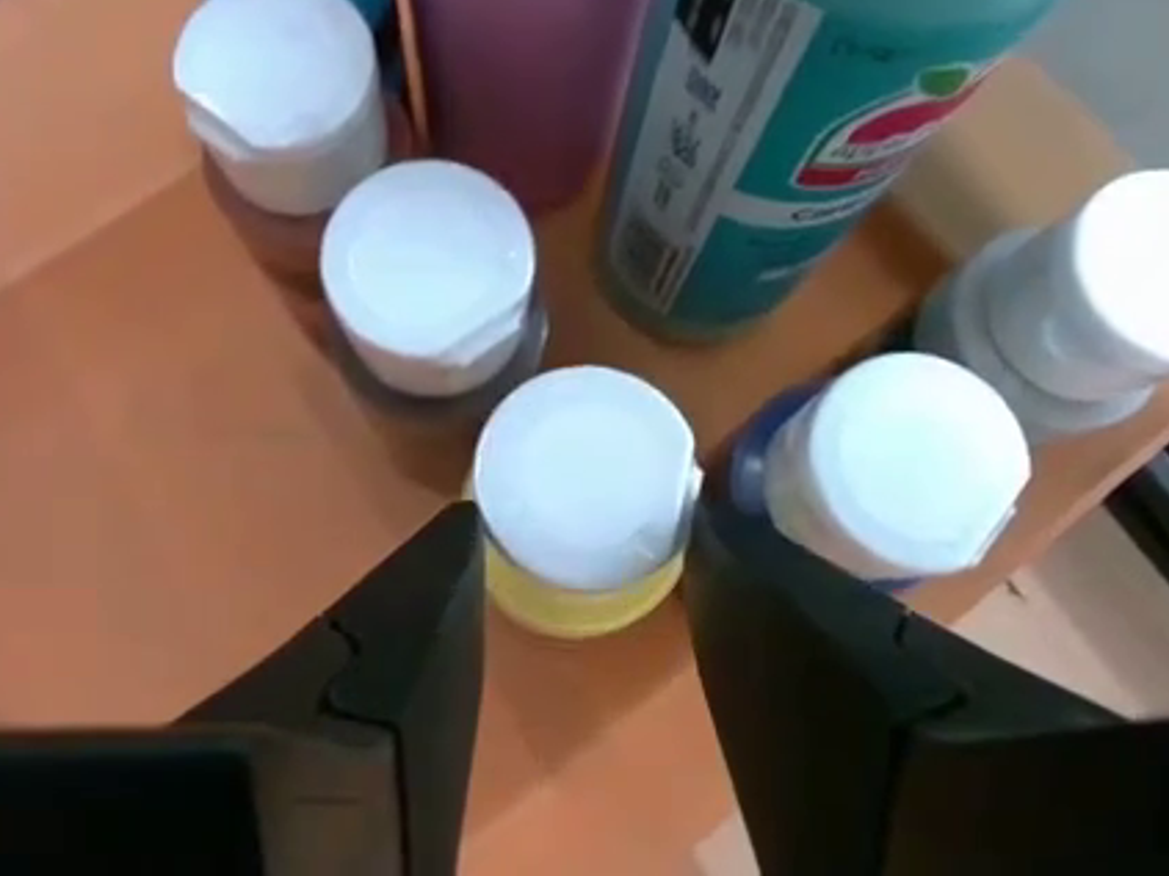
Wiping the photo from its left edge toward its right edge, which gets reached sooner, the tall teal bottle at [824, 73] or the small yellow-paint bottle at [584, 479]?
The small yellow-paint bottle

In a Ken Burns effect going from the blue bottle at [896, 460] to the small yellow-paint bottle at [584, 479], does the view drift right or left?
Left

Would a coin placed midway between the tall teal bottle at [824, 73] and the brown bottle at [426, 269] be on the right of the brown bottle at [426, 269] in the photo?
Yes

If you rotated the image a half turn, which side of the brown bottle at [426, 269] would the blue bottle at [896, 460] be on, right or left?
Left

